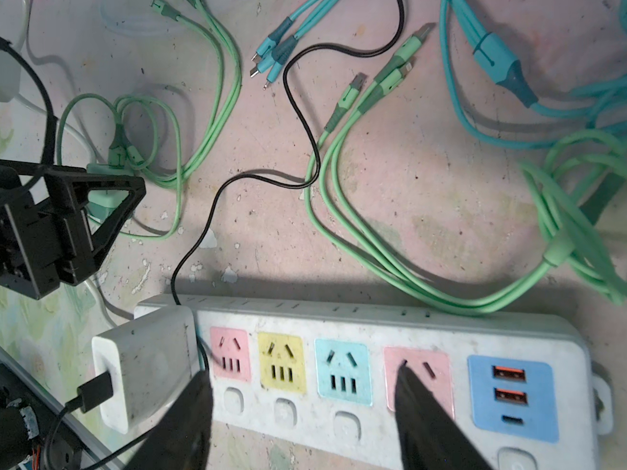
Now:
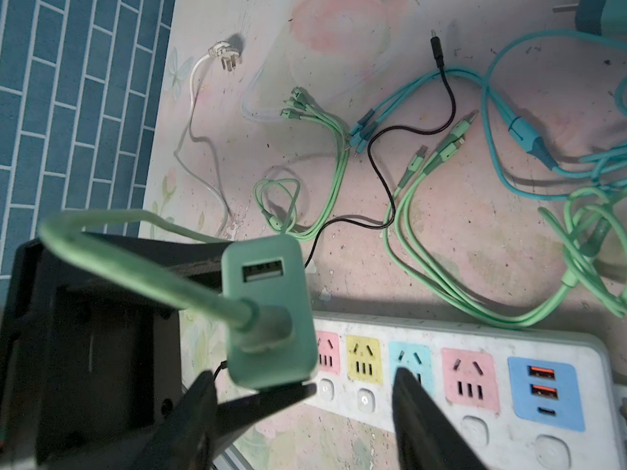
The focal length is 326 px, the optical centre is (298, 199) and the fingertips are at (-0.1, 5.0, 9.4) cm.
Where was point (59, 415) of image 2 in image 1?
out of view
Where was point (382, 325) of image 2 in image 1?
[305, 318]
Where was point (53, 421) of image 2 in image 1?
out of view
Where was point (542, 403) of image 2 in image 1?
[508, 410]
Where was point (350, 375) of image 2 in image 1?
[265, 382]
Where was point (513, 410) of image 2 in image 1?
[471, 420]
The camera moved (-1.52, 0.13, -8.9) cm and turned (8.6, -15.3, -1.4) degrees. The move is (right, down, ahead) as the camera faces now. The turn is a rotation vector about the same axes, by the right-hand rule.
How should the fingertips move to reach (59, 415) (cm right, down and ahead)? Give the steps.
In image 1: out of view, so can't triangulate
Depth: about 8.8 cm
Right of the camera: about -6.5 cm
Down from the camera: about 5.5 cm
From the fingertips = (right, down, depth) - fingertips = (-6.5, 5.5, 8.8) - (-0.1, 5.0, 9.4) = (-6.4, 0.5, -0.6) cm
If I closed now, would that point be between the fingertips? no
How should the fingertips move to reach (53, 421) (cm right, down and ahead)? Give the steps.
In image 1: out of view, so can't triangulate
Depth: about 8.7 cm
Right of the camera: about -6.6 cm
Down from the camera: about 5.5 cm
From the fingertips = (right, down, depth) - fingertips = (-6.6, 5.5, 8.7) - (-0.1, 5.0, 9.4) = (-6.5, 0.5, -0.7) cm
If I closed now, would that point be between the fingertips? no
